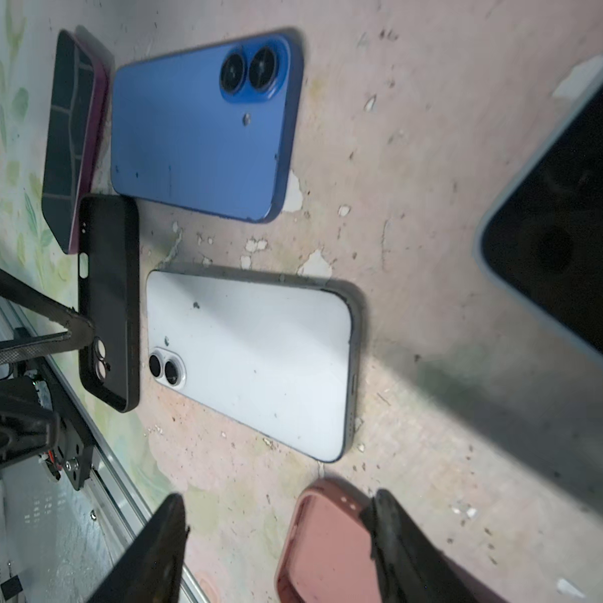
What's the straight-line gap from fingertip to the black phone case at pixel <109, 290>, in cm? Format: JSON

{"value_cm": 21.1}

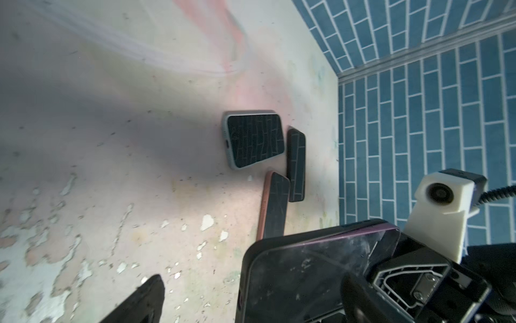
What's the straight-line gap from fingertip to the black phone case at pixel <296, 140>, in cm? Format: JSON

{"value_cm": 34.9}

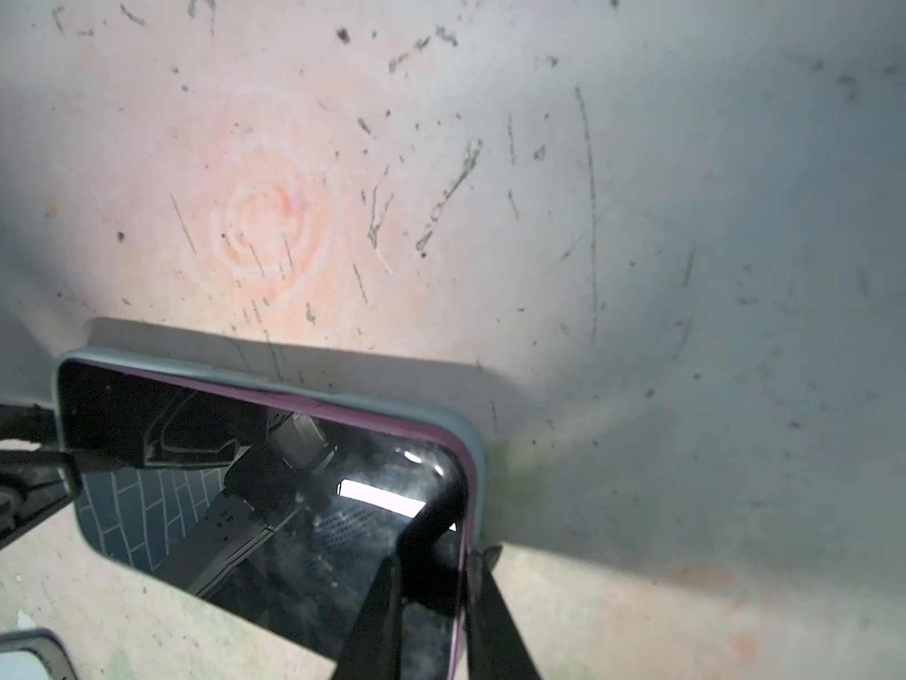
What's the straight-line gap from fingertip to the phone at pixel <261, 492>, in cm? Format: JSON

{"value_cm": 6.0}

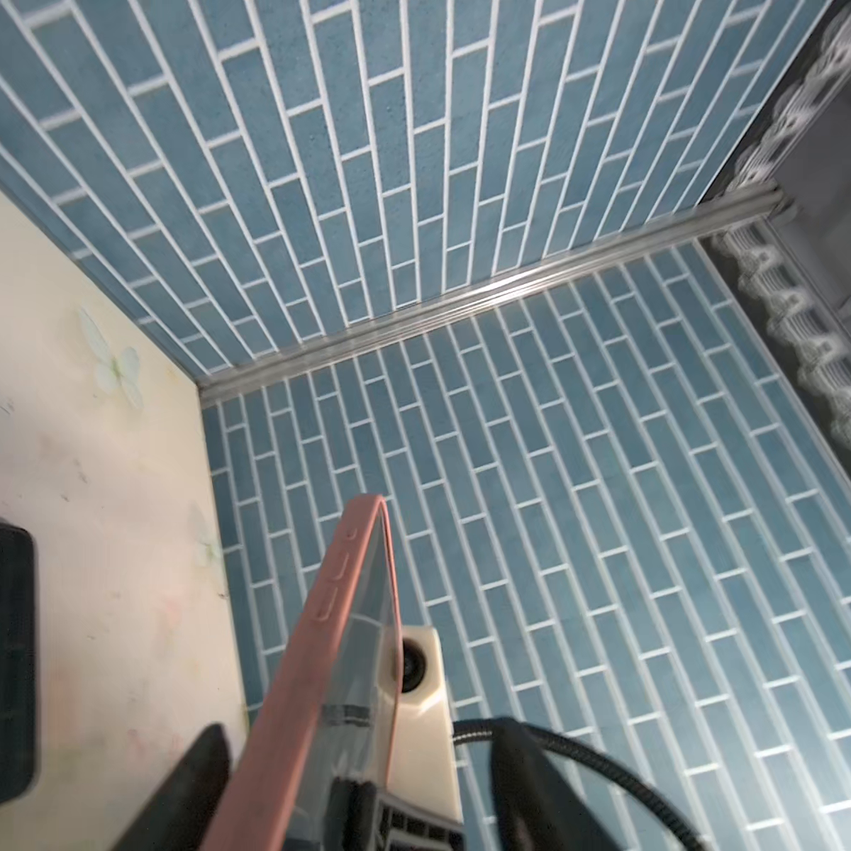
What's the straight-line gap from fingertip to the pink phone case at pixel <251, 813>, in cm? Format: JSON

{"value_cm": 3.2}

